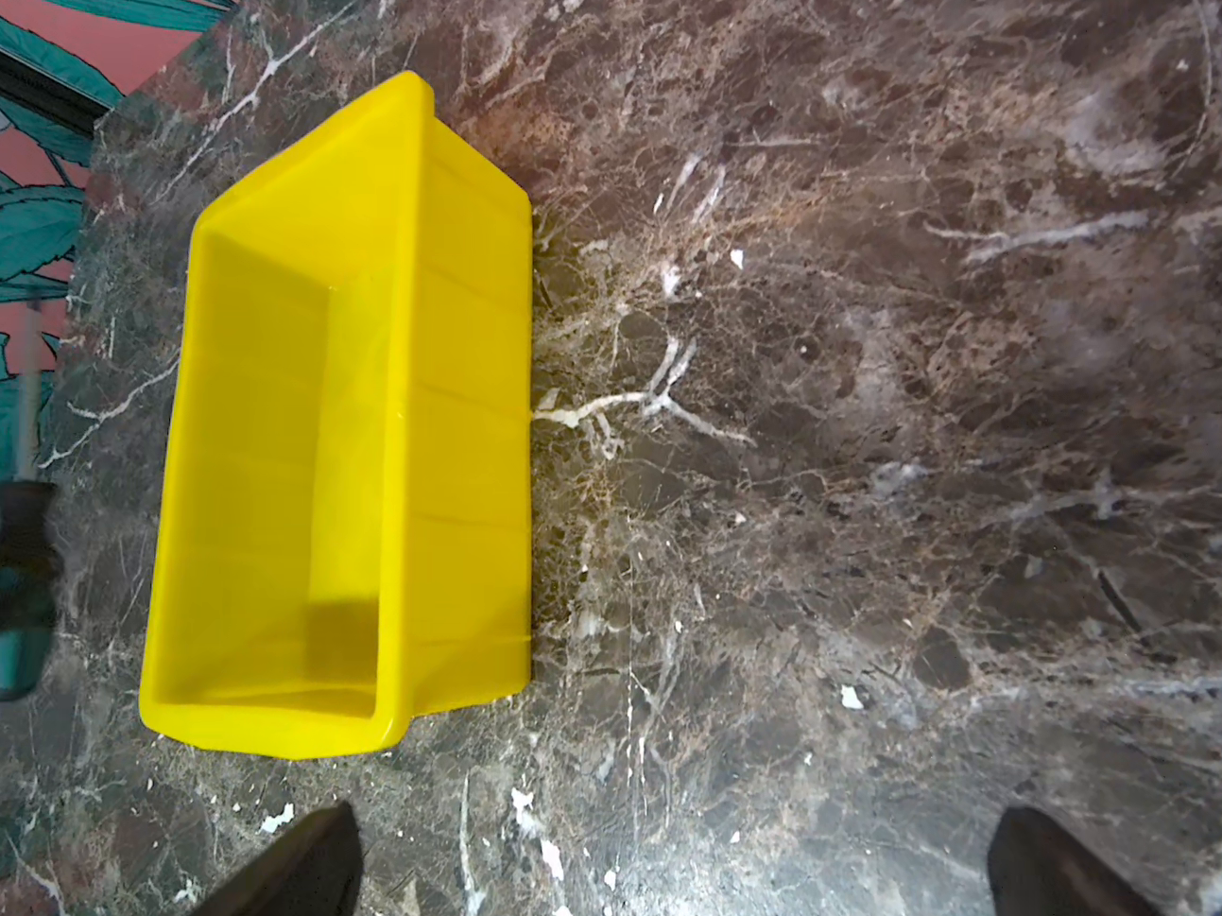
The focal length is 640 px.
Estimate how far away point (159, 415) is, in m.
0.501
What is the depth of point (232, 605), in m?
0.311
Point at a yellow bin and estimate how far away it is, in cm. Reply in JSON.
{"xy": [339, 614], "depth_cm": 33.2}
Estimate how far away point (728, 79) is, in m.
0.266
